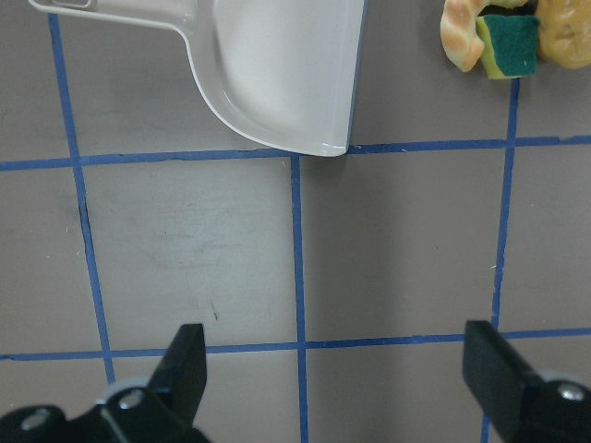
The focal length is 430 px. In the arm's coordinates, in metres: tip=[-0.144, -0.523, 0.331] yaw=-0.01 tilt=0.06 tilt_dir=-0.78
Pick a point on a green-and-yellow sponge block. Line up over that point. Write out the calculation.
Green-and-yellow sponge block: pixel (510, 37)
Where the gripper would land: (307, 183)
Offset right in the picture ≈ 0.202 m
Offset up in the picture ≈ 0.145 m
Picture right, in the arm's axes = (cos(yaw), sin(yaw)) = (cos(-0.01), sin(-0.01)) = (1.000, -0.010)
Picture up, in the arm's axes = (-sin(yaw), cos(yaw)) = (0.010, 1.000)
Move = offset right × picture right + offset up × picture up = 0.202 × (1.000, -0.010) + 0.145 × (0.010, 1.000) = (0.203, 0.143) m
Target = tip + move = (-0.144, -0.523) + (0.203, 0.143) = (0.059, -0.380) m
Distance to move = √(0.203² + 0.143²) = 0.248 m
Lined up before moving (within 0.02 m)? 0.248 ≥ 0.02, so no
